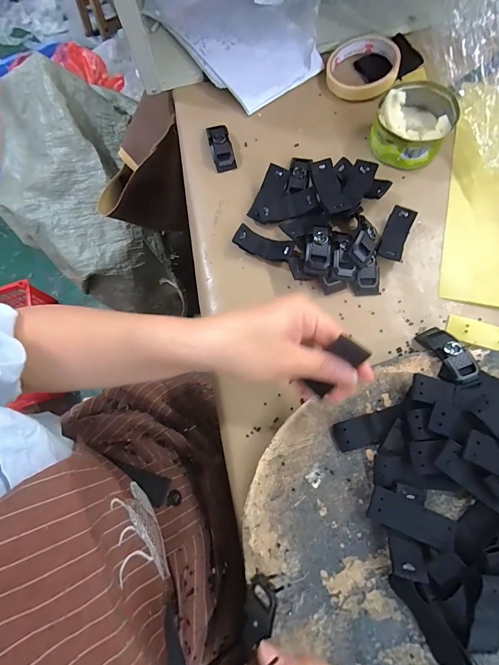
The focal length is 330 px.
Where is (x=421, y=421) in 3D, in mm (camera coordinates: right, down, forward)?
(145, 75, 274)

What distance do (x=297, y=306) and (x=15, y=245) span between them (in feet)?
4.859

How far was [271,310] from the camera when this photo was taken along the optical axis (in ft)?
0.756

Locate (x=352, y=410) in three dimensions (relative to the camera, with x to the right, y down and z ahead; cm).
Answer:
(9.4, 7.1, 29.7)

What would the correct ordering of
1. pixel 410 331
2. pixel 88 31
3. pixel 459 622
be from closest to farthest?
pixel 459 622
pixel 410 331
pixel 88 31

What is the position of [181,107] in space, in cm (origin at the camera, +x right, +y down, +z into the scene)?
(-9.1, -30.3, 43.7)

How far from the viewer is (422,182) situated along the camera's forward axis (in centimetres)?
38.2

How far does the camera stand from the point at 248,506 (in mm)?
281

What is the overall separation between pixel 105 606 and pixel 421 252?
1.315 feet

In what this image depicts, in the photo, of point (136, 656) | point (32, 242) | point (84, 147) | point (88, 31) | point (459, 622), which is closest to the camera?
point (136, 656)

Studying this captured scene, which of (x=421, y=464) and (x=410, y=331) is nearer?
(x=421, y=464)

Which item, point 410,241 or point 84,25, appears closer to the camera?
point 410,241

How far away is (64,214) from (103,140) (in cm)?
20.8

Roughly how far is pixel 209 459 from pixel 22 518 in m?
0.231

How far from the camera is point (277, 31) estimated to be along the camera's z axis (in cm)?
42.8

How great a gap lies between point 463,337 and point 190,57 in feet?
1.621

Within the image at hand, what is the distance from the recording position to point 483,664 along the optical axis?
24.3 cm

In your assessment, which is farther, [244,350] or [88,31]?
[88,31]

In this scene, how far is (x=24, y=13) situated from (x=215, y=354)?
271.1cm

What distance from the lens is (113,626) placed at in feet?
0.611

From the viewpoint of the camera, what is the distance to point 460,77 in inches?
15.74

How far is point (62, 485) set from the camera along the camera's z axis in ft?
0.615

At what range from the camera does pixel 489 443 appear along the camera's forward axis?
252mm
